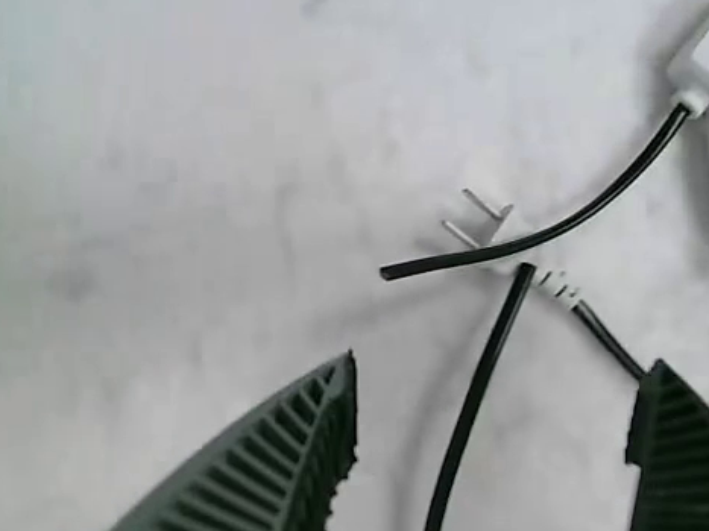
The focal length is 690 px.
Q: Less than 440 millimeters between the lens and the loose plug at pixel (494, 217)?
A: Yes.
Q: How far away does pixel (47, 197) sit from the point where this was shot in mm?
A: 213
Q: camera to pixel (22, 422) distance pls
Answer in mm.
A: 208
